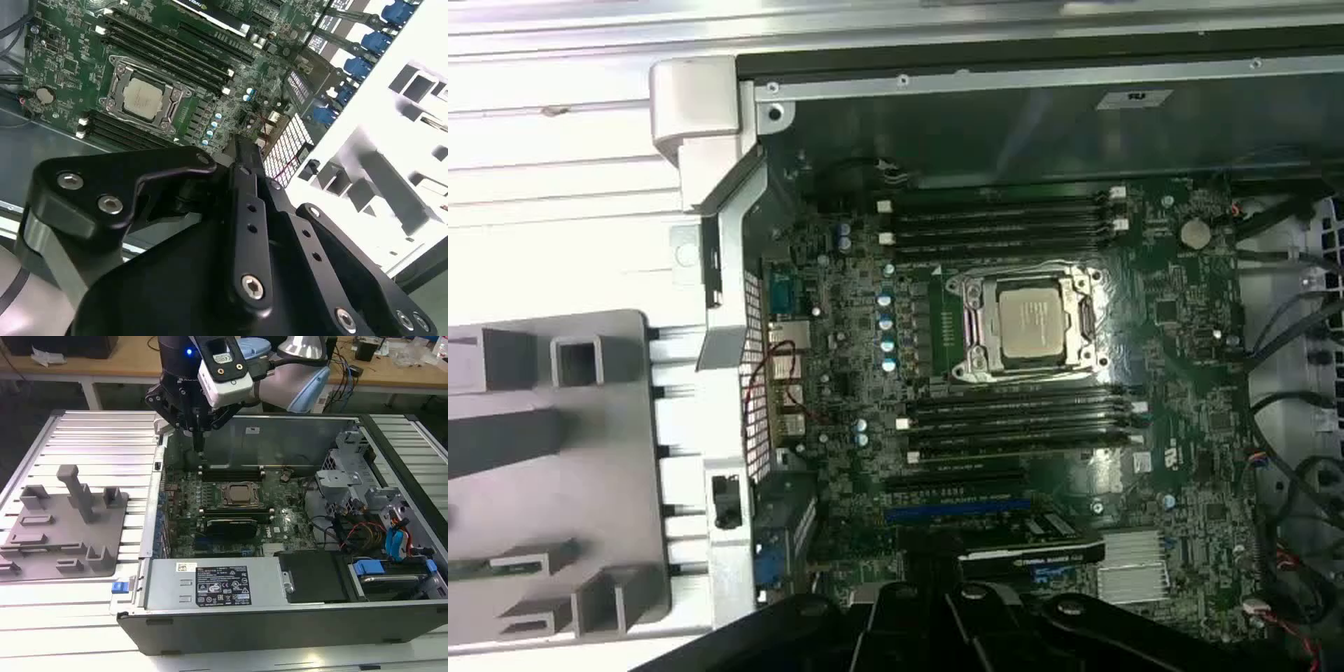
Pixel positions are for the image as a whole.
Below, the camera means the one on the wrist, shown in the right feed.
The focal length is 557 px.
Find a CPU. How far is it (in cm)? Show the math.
Position in the image: (1029, 319)
Edges: (1029, 287), (1034, 357)
Size in the image = sqrt((1034 - 1029)^2 + (357 - 287)^2) = 70 px
Actual size: about 4.4 cm
Depth = focal length * actual size / size in the image = 557 * 4.4 / 70 = 35.0 cm
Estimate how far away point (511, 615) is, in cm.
33.8
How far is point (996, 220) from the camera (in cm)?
36.0
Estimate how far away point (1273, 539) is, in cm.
35.7
